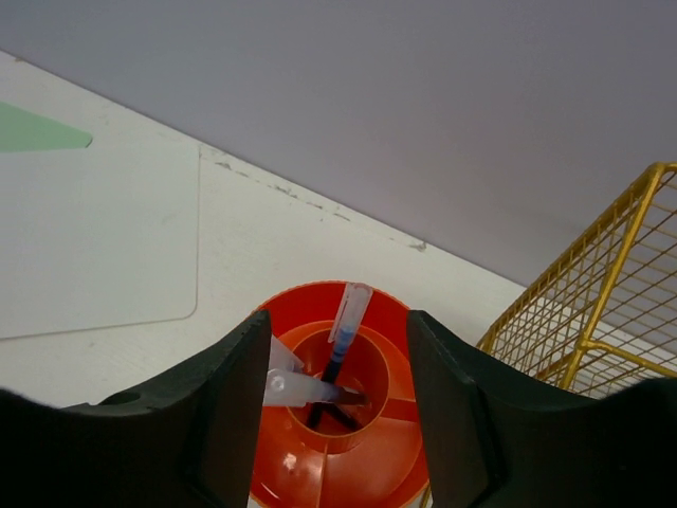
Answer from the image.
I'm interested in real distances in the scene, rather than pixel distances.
### Tell me the distance between the point at (322, 272) and the point at (422, 122). Reply in plain English.
That's roughly 16.6 cm.

### I'm wondering how far the point at (435, 66) is from the point at (268, 270). Reply in plain English.
That's roughly 23.0 cm.

### So how far away from us is the point at (322, 272) in this picture? Reply in plain English.
The point at (322, 272) sits about 40.1 cm away.

### For this image, determine the depth of the point at (333, 167). Reply in plain English.
About 40.5 cm.

